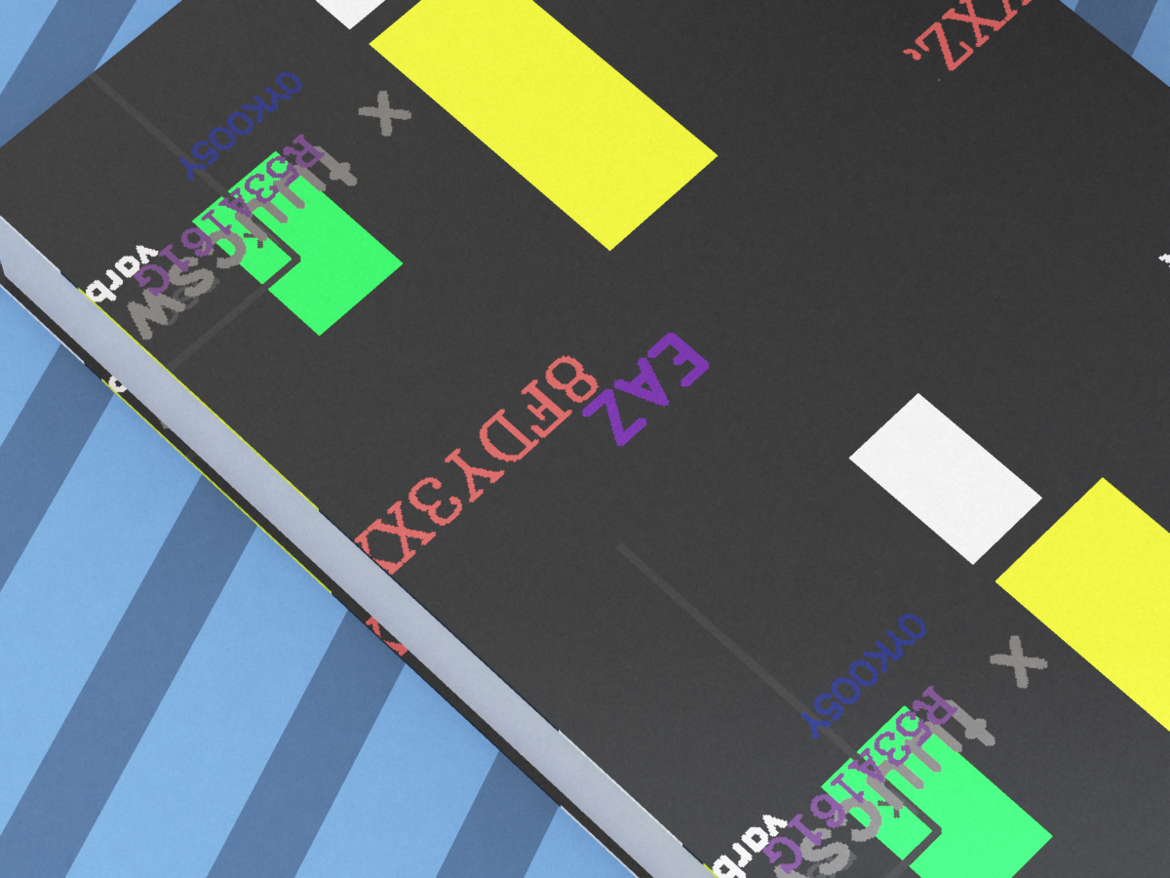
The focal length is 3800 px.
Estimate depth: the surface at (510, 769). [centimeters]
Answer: It's about 55.2 cm away.
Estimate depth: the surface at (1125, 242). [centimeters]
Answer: It's about 55.7 cm away.
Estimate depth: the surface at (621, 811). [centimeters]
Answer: It's about 53.3 cm away.
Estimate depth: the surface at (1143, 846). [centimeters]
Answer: It's about 51.5 cm away.
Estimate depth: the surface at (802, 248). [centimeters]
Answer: It's about 55.7 cm away.
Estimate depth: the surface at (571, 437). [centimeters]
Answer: It's about 54.3 cm away.
